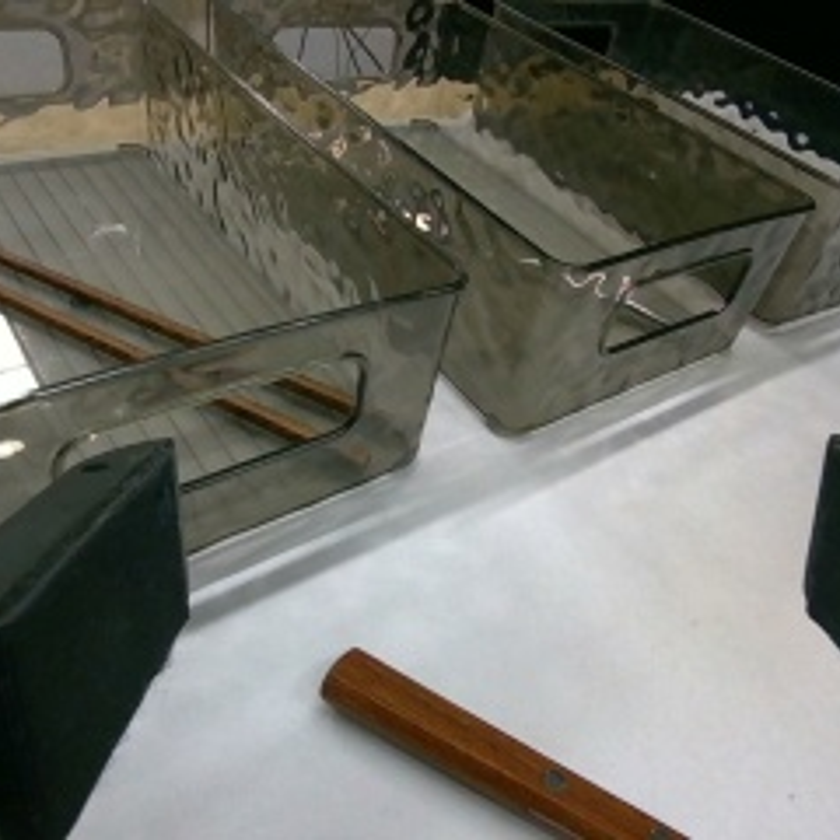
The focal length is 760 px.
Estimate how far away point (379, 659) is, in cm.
21.1
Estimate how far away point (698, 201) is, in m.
0.360
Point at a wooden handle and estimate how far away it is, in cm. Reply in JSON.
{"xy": [369, 691], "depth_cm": 19.2}
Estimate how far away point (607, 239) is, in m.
0.412
